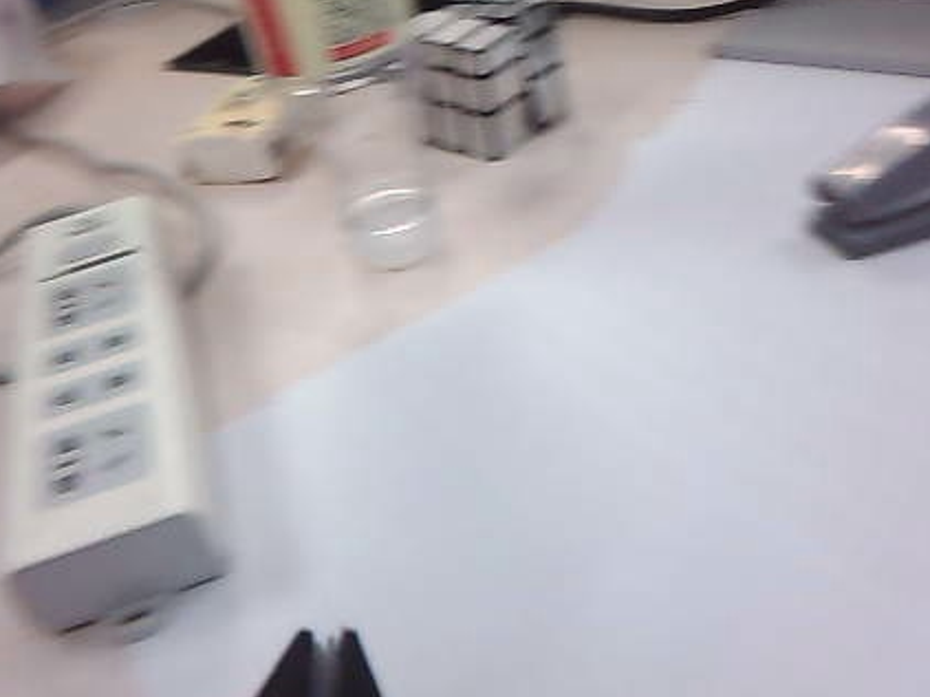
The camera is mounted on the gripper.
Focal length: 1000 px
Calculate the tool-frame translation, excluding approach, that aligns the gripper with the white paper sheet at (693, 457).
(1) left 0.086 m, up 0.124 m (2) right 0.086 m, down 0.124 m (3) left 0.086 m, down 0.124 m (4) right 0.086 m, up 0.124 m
(2) right 0.086 m, down 0.124 m
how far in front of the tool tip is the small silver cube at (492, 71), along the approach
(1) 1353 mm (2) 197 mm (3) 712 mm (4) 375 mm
(4) 375 mm
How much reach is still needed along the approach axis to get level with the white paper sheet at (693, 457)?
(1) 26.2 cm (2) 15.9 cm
(2) 15.9 cm
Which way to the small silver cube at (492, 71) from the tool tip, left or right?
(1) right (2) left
(1) right
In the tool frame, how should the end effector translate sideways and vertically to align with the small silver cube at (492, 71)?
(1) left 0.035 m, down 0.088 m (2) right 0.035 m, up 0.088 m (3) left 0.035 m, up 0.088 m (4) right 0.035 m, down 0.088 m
(4) right 0.035 m, down 0.088 m
